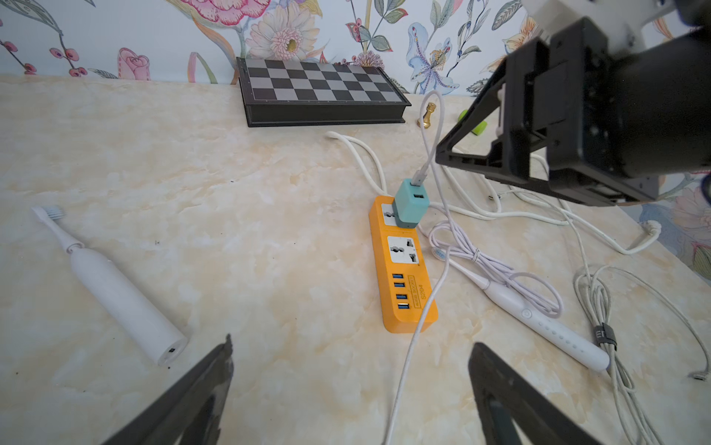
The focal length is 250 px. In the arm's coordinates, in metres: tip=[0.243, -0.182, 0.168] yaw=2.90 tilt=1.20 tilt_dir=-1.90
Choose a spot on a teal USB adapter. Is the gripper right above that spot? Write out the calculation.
Teal USB adapter: at (410, 205)
Going straight down, the gripper lands at: (311, 407)
Gap right in the image ≈ 0.087 m
Gap up in the image ≈ 0.172 m
Image right, in the arm's axes = (cos(yaw), sin(yaw)) = (cos(2.90), sin(2.90)) = (-0.971, 0.239)
Image up, in the arm's axes = (-sin(yaw), cos(yaw)) = (-0.239, -0.971)
Move = gap right × image right + gap up × image up = 0.087 × (-0.971, 0.239) + 0.172 × (-0.239, -0.971) = (-0.126, -0.146) m
Target = tip + move = (0.243, -0.182) + (-0.126, -0.146) = (0.117, -0.328) m
Distance to move = √((-0.126)² + (-0.146)²) = 0.193 m
Lined up (within 0.02 m)? 0.193 ≥ 0.02, so no
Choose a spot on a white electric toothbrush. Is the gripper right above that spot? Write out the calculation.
White electric toothbrush: at (116, 293)
Going straight down, the gripper lands at: (311, 407)
Gap right in the image ≈ -0.176 m
Gap up in the image ≈ 0.069 m
Image right, in the arm's axes = (cos(yaw), sin(yaw)) = (cos(2.90), sin(2.90)) = (-0.971, 0.239)
Image up, in the arm's axes = (-sin(yaw), cos(yaw)) = (-0.239, -0.971)
Move = gap right × image right + gap up × image up = -0.176 × (-0.971, 0.239) + 0.069 × (-0.239, -0.971) = (0.154, -0.109) m
Target = tip + move = (0.243, -0.182) + (0.154, -0.109) = (0.397, -0.291) m
Distance to move = √(0.154² + (-0.109)²) = 0.189 m
Lined up (within 0.02 m)? 0.189 ≥ 0.02, so no
